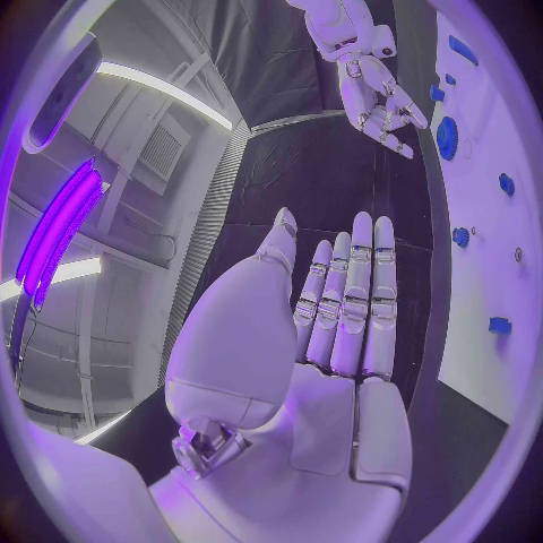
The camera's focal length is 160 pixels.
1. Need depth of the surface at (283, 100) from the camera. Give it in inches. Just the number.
37.7
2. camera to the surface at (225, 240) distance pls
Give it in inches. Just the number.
43.2
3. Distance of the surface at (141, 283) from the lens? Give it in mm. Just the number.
1428
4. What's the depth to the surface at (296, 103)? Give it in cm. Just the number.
96.5
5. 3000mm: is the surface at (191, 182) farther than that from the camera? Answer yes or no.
no
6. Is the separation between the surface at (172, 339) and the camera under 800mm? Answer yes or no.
no
